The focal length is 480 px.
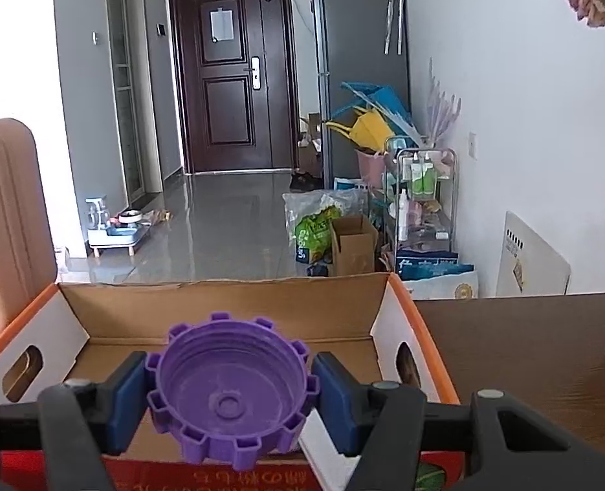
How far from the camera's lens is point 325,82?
277.9 centimetres

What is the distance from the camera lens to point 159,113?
3.962 meters

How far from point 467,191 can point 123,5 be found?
3.128 metres

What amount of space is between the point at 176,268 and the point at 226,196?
146.4 cm

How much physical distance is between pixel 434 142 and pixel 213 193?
2.328 metres

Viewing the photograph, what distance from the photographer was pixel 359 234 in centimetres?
237.5

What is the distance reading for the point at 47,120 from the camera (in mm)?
2396

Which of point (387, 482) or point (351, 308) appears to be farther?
point (351, 308)

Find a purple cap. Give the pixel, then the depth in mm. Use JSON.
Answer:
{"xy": [230, 397], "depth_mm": 133}

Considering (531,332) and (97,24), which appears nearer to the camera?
(531,332)

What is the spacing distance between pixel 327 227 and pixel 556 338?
209.9 centimetres

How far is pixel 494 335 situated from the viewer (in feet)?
1.486

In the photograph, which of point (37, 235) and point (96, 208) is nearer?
point (37, 235)

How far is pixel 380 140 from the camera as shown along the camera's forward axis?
97.30 inches

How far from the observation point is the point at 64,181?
253.5 cm

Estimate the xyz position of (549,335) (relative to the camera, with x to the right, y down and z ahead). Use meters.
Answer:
(0.257, 0.090, 0.445)

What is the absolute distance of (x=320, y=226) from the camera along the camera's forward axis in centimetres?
249.4

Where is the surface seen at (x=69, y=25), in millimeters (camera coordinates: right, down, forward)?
(-1333, -1320, 2393)
